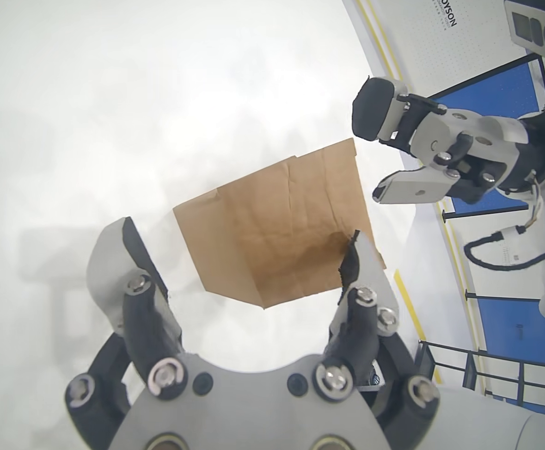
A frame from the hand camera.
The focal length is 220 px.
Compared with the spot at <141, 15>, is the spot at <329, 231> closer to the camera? yes
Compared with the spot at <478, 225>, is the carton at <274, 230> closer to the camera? yes
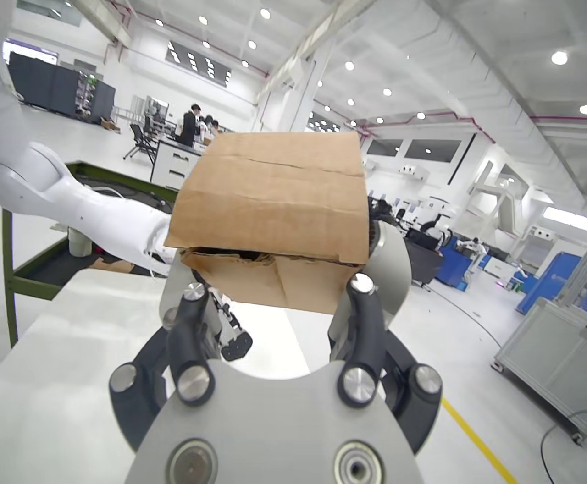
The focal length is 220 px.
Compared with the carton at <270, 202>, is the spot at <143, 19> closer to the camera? no
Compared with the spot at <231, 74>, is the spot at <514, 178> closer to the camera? yes
